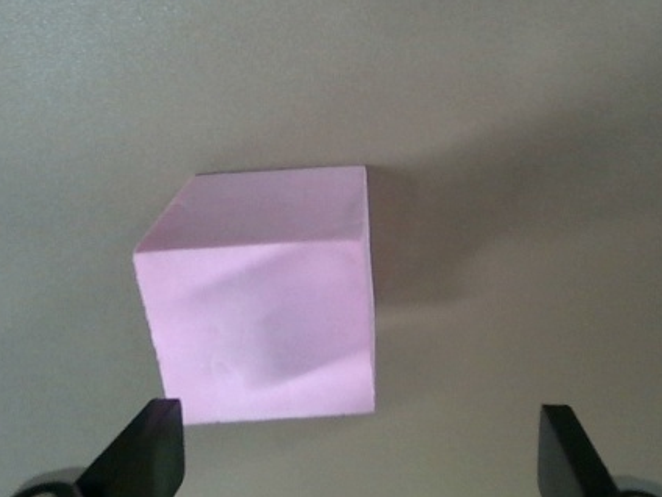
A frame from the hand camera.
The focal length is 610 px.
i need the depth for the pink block 6.4 inches
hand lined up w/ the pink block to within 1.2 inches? No
